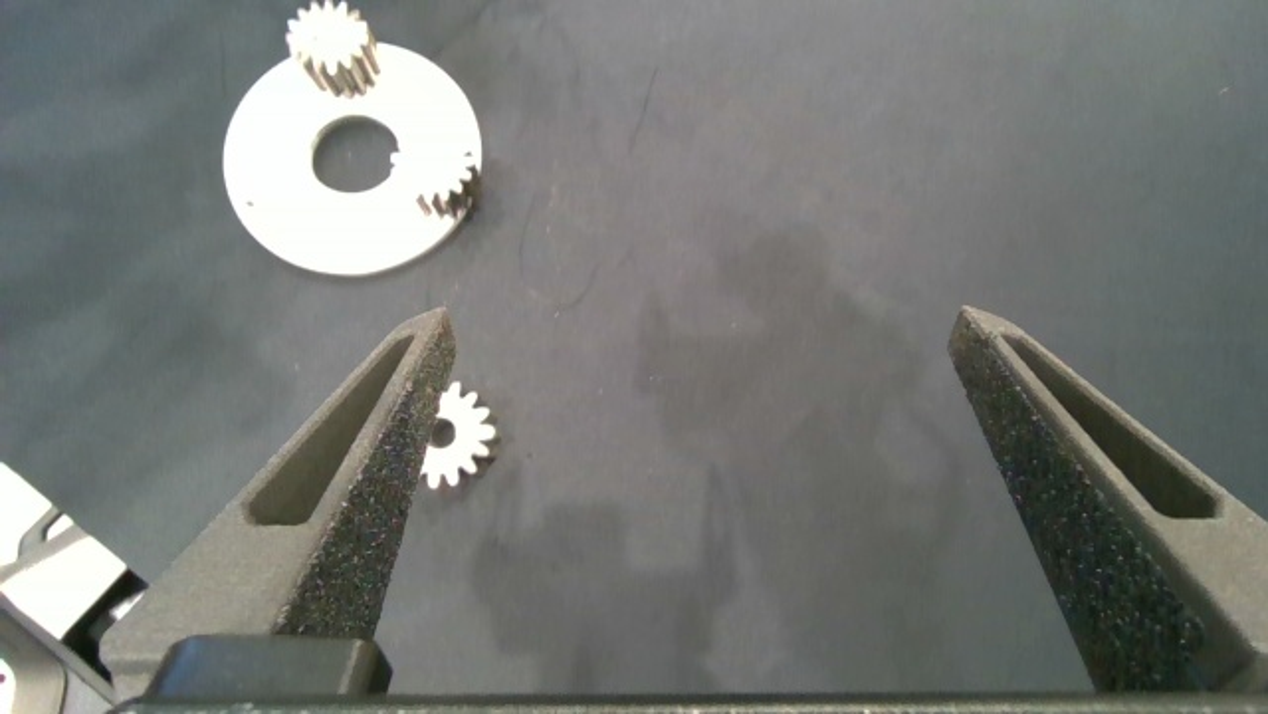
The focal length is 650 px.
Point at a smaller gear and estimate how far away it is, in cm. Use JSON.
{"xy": [446, 177], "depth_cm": 33.0}
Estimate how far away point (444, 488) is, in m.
0.331
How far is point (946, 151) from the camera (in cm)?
39.5
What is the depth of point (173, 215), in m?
0.349
